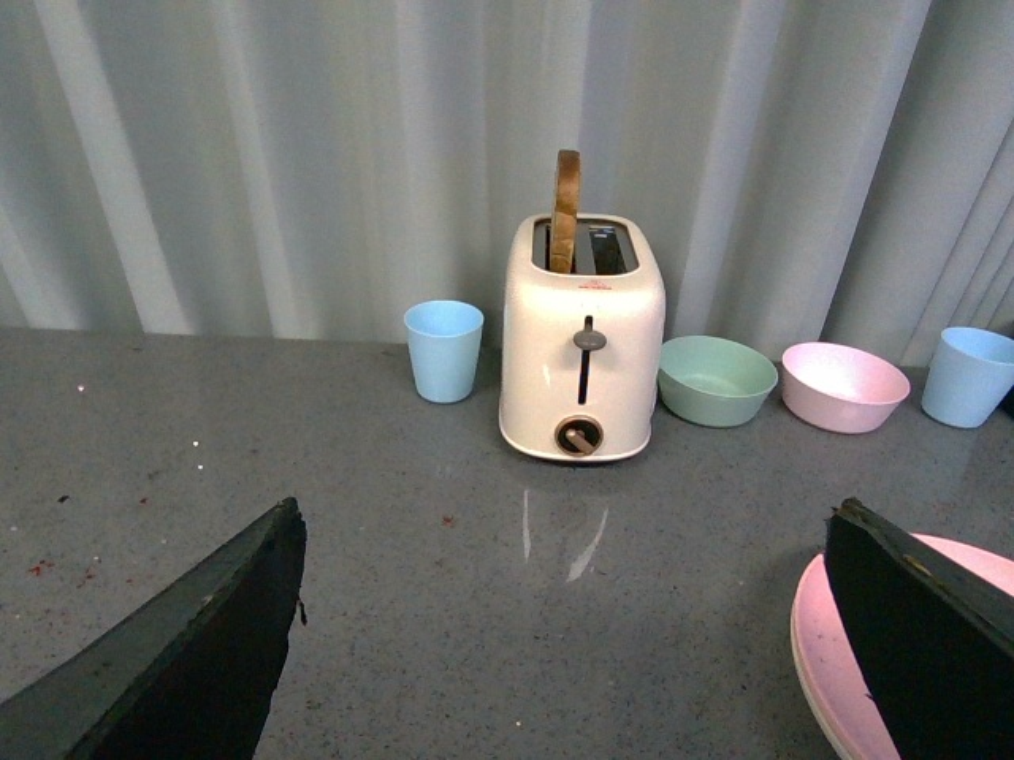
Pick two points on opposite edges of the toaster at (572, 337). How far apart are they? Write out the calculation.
Actual span ≈ 12.7 cm
Edges: (502, 334), (661, 342)
Span in pixels = √((661 − 502)² + (342 − 334)²) = 159 px
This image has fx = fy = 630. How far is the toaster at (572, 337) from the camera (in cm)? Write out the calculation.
Distance from the camera = focal length × actual span ÷ span in pixels = 630 × 12.7 ÷ 159 = 50.3 cm
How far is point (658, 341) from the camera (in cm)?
50.3
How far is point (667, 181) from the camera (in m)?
0.651
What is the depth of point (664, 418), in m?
0.632
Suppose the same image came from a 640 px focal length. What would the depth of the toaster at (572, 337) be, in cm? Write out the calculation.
Distance from the camera = focal length × actual span ÷ span in pixels = 640 × 12.7 ÷ 159 = 51.1 cm
